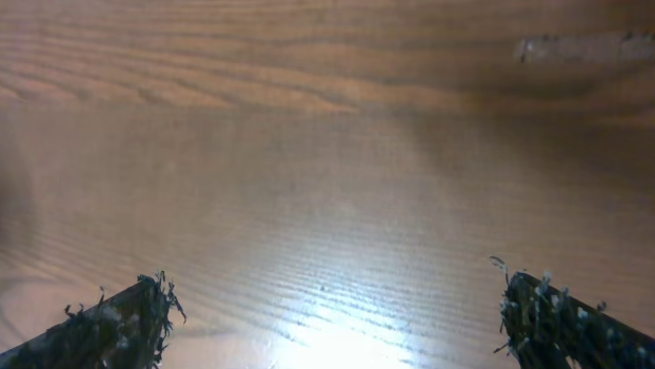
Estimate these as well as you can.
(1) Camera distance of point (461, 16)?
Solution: It's 22.7 cm away.
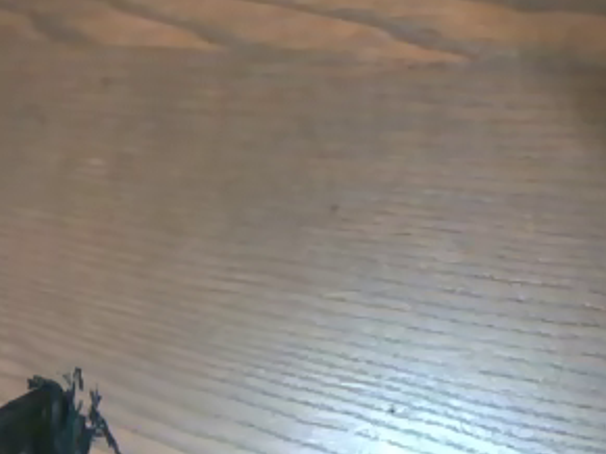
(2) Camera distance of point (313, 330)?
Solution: It's 26.4 cm away.
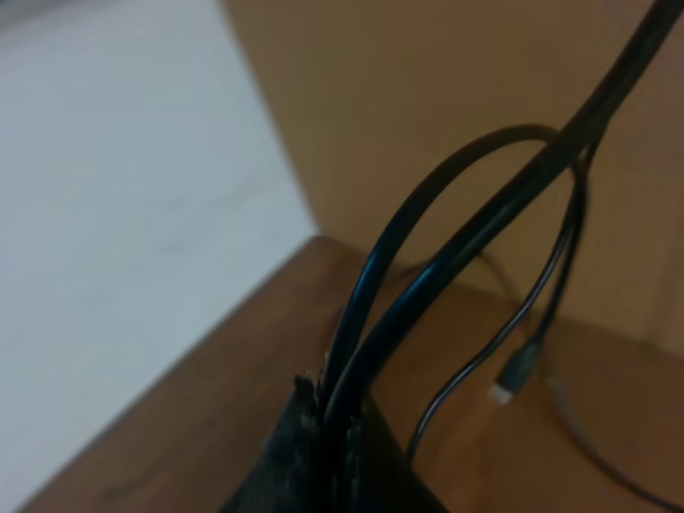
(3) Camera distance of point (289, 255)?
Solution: It's 64.1 cm away.
